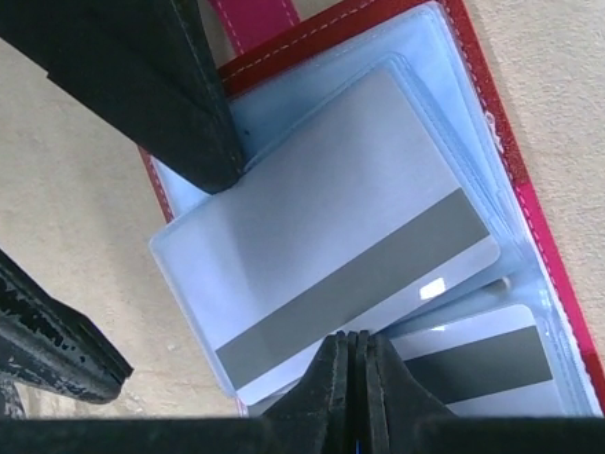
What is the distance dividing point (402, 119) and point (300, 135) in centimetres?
2.7

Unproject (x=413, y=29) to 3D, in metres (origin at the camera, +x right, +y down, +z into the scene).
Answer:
(0.027, -0.047, 0.141)

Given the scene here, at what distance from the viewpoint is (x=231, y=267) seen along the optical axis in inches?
6.60

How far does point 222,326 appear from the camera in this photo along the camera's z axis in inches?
6.73

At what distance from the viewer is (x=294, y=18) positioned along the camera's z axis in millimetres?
158

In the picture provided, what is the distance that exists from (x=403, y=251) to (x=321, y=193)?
2.6cm

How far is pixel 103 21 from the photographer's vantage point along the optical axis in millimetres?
134

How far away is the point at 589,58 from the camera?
0.421ft

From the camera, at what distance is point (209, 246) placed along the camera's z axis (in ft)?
0.558

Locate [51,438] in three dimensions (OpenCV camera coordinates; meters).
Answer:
(-0.014, 0.012, 0.035)

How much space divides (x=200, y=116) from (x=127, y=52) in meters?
0.021

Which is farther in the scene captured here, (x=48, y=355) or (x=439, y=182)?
(x=439, y=182)

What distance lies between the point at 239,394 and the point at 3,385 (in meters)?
0.117

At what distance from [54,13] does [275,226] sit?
0.233 ft

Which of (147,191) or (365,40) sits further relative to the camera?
(147,191)

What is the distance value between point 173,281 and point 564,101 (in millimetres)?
116

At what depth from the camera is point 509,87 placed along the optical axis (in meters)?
0.137

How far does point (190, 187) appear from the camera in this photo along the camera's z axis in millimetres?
172

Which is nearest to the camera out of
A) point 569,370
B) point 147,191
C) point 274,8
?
point 569,370

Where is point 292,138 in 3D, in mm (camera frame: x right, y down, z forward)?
(-2, -23, 155)

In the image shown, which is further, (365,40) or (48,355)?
(365,40)

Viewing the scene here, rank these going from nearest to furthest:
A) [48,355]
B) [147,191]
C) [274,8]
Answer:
1. [48,355]
2. [274,8]
3. [147,191]

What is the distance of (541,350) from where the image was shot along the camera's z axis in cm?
13.6
